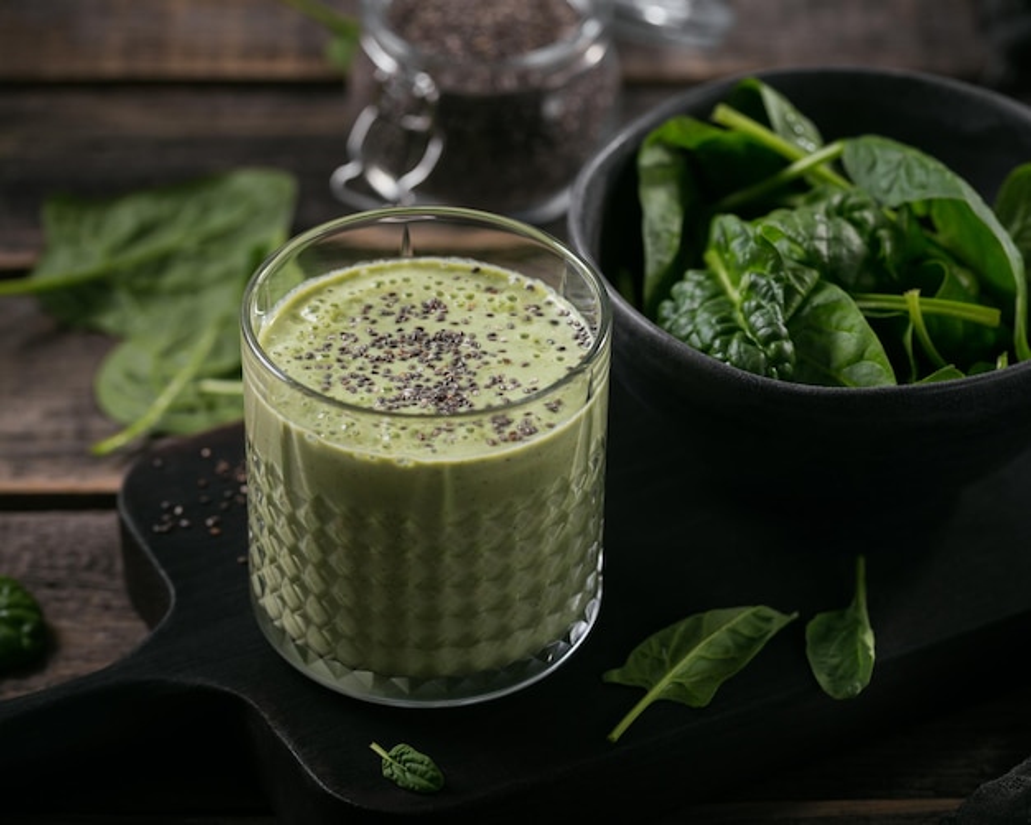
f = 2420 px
Query: Q: distance between the glass rim at x=402, y=219 and the faceted glass tumbler at x=415, y=514? Tell me briefly.
Result: approx 8.2 cm
Query: I'd like to know the distance between the baby spinach leaf at x=773, y=310 and the spot at x=863, y=84. Tell me briefly.
Result: 11.6 cm
Query: Compute the norm of the vector from the spot at x=733, y=591 to the spot at x=233, y=532. Tell me briefly.
Result: It comes to 12.4 cm.
Query: In this picture, how far from the camera is the glass rim at x=402, y=219? Tell me briefly.
Result: The depth is 56.3 cm.
Query: camera to the faceted glass tumbler distance pls
Tell me briefly.
Result: Close to 51.5 cm.
Query: Report the depth value at the baby spinach leaf at x=773, y=310. Tell me briefly.
Result: It's 55.1 cm away.
